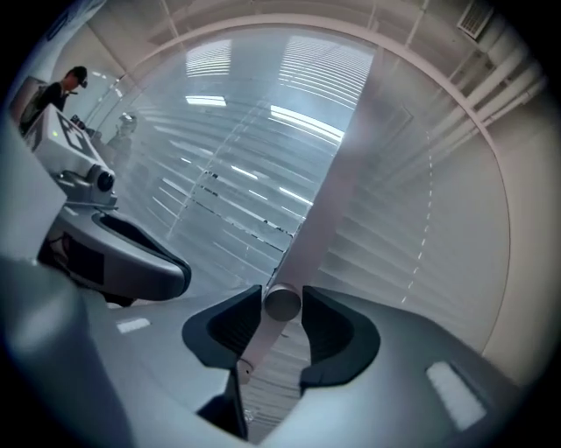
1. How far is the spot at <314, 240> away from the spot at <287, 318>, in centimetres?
7.6
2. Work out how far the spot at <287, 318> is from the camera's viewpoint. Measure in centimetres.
10.6
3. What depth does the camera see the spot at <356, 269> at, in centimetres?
13.9
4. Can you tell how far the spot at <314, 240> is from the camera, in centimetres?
11.5
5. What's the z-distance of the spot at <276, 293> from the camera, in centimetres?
10.6
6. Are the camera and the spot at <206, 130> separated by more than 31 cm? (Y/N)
N
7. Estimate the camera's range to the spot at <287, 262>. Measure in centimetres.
11.1
